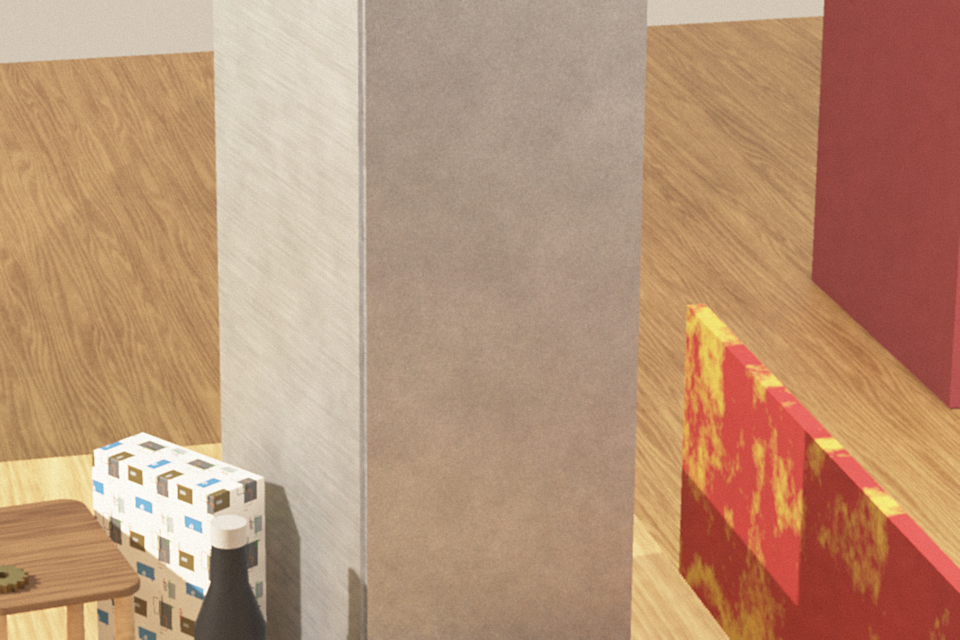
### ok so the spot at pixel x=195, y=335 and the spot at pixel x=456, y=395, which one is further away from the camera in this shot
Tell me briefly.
The spot at pixel x=195, y=335 is further.

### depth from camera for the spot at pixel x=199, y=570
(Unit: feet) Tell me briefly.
Looks like 9.2 ft.

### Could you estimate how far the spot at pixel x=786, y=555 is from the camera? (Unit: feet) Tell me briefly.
10.7 ft, roughly.

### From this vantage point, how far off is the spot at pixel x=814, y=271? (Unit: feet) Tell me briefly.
Close to 19.2 ft.

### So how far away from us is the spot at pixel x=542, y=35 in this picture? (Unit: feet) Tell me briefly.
Somewhere near 8.5 ft.

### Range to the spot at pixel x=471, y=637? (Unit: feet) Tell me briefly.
The depth is 8.9 ft.

